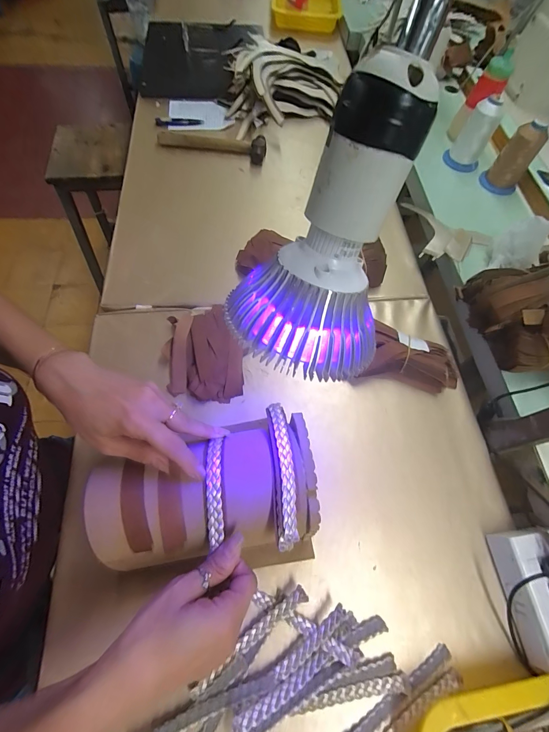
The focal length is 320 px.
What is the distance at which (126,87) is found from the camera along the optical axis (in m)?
1.60

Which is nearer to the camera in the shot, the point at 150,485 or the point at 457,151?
the point at 150,485

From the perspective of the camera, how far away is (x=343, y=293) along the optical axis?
0.15 metres

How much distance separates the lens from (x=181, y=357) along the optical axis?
440 millimetres

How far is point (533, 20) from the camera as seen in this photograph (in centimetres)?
62.4

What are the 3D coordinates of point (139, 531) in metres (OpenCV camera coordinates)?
(-0.115, 0.142, 0.275)

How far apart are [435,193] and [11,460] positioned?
849 millimetres

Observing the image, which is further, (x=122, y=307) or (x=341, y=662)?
(x=122, y=307)

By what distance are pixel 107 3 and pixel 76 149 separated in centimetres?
87.4

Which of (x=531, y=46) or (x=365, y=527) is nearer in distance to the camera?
(x=365, y=527)

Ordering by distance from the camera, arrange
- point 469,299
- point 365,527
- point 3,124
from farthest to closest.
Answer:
1. point 3,124
2. point 469,299
3. point 365,527

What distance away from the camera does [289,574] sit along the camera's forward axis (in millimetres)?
355

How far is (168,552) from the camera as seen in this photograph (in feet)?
0.95

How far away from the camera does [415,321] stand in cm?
52.0

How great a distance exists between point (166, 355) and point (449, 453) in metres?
0.40

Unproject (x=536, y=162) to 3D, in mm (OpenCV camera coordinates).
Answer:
(476, -370, 584)

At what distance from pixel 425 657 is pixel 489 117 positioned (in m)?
0.80

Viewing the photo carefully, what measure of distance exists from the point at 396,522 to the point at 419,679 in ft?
0.46

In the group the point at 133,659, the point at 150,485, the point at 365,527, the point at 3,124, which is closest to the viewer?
the point at 133,659

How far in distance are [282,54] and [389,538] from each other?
0.91 m

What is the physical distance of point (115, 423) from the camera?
0.850ft

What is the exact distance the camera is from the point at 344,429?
1.383ft

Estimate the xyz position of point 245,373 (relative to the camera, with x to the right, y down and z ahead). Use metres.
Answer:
(-0.041, 0.011, 0.452)
